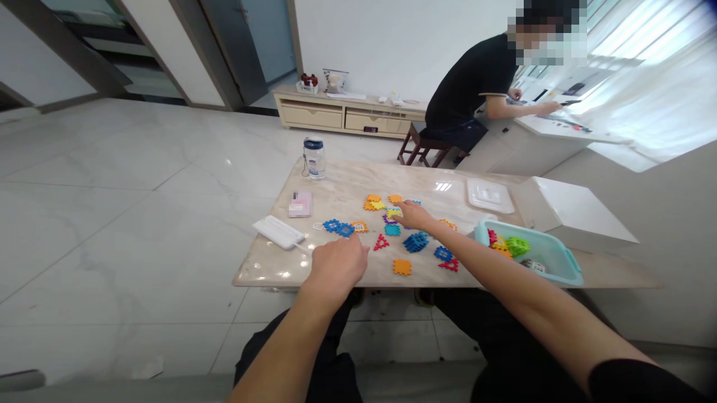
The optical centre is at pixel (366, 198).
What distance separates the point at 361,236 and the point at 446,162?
1.60 metres

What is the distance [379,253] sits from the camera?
0.54 meters

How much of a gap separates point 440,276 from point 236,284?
53.3cm

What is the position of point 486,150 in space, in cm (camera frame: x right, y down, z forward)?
(77.5, -41.2, 115.1)

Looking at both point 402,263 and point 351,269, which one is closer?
point 351,269

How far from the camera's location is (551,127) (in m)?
0.93

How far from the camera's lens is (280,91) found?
149.5 cm

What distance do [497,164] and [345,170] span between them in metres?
0.92

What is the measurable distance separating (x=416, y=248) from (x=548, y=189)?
2.125ft

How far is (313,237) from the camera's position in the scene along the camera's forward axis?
21.13 inches

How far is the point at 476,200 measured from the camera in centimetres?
78.6

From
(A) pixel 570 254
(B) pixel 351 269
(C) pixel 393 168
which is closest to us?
(B) pixel 351 269

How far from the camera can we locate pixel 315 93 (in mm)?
1549

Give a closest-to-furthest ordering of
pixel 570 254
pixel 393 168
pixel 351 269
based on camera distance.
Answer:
pixel 351 269, pixel 570 254, pixel 393 168

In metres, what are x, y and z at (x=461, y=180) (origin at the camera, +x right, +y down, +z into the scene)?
(0.471, -0.119, 0.889)

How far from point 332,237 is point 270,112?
2.71 metres

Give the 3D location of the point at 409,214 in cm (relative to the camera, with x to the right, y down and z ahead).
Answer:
(11.7, 5.8, 49.3)

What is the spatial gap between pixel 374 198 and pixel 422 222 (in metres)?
0.28

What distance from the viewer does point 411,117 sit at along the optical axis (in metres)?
1.82

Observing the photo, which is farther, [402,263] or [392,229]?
[392,229]

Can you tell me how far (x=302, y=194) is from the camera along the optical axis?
0.66 m

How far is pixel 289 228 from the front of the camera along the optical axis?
53.0cm

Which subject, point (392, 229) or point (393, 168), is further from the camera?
point (393, 168)
